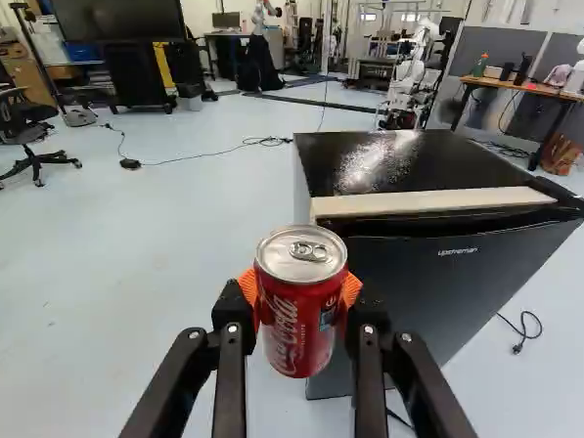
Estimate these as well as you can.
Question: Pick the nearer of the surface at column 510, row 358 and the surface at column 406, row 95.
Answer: surface at column 510, row 358

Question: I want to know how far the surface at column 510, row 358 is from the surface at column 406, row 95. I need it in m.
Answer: 2.7

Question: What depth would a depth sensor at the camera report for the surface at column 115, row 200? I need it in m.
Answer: 1.9

